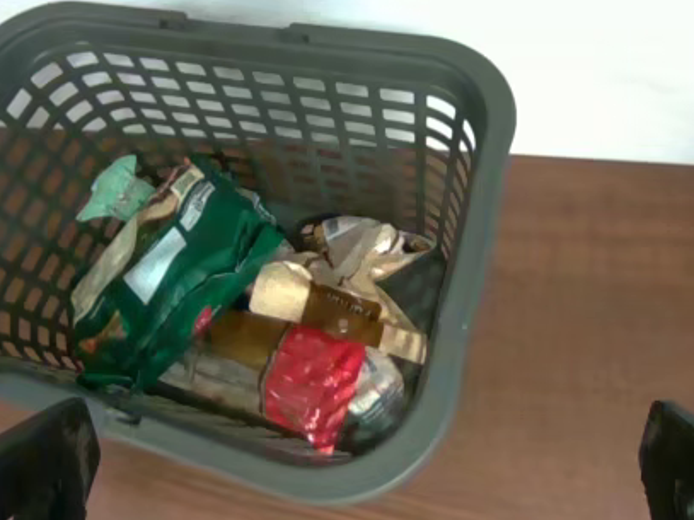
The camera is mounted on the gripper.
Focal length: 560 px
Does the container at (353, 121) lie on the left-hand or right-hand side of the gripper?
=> left
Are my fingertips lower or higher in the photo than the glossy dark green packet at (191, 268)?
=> lower
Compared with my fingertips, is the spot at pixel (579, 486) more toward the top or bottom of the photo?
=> bottom
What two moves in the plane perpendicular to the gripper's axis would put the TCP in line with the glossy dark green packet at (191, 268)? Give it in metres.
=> 0.144 metres left, 0.143 metres down
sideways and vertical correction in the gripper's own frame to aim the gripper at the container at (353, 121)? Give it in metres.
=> 0.017 metres left, 0.045 metres down
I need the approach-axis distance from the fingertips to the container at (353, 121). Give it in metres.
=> approx. 0.392 metres
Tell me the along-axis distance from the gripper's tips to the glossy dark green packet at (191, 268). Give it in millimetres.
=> approx. 313 millimetres
